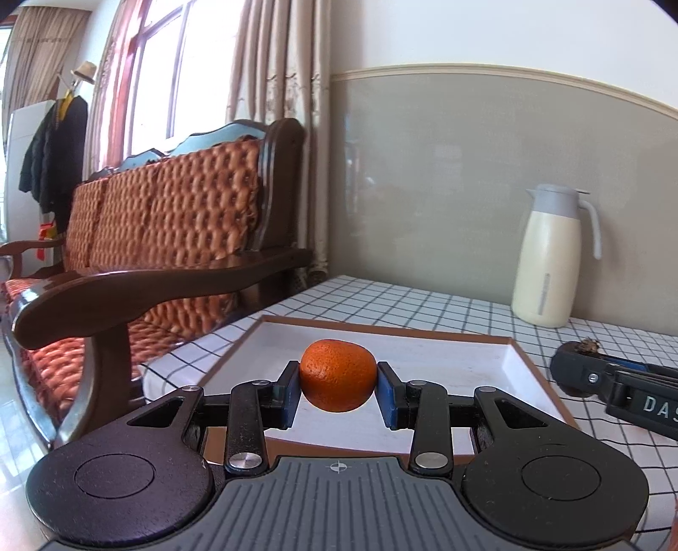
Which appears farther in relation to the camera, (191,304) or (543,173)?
(191,304)

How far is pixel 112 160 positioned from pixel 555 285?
2.15m

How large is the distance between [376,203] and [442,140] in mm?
235

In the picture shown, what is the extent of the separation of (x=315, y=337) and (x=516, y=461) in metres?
0.36

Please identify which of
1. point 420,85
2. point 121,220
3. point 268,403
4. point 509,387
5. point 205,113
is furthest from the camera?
point 205,113

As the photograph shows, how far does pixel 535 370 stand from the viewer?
0.985 feet

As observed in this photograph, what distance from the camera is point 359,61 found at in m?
0.71

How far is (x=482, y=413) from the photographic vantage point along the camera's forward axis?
81 millimetres

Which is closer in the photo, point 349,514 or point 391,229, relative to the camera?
point 349,514

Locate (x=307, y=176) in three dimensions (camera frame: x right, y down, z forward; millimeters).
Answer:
(-83, -307, 789)

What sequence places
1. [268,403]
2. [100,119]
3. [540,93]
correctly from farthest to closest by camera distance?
[100,119] > [540,93] > [268,403]

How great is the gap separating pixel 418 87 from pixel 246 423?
32.62 inches

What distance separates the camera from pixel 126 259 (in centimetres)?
93.8

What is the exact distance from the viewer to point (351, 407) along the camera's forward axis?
13.3 centimetres

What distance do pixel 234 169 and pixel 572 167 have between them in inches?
32.27

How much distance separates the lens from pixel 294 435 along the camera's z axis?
264mm

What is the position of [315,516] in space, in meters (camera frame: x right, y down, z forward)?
(-0.004, 0.039, 0.045)

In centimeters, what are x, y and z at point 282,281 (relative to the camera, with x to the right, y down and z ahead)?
(-14.0, -3.0, 76.5)

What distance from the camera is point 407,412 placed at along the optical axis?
0.326 ft

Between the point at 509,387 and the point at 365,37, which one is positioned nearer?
the point at 509,387

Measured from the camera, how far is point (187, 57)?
110.2 centimetres

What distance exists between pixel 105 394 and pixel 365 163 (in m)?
0.76

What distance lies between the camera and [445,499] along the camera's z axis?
1.89 inches
